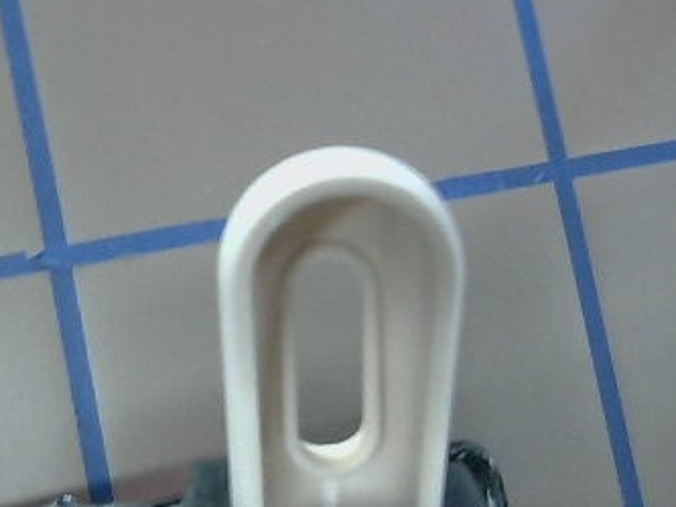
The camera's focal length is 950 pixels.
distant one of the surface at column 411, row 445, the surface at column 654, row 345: The surface at column 654, row 345
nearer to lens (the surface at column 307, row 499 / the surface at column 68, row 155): The surface at column 307, row 499
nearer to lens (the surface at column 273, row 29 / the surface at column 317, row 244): The surface at column 317, row 244
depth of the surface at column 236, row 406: 0.133m
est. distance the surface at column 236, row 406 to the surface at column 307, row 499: 0.024m
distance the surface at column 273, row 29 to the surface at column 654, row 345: 0.225m
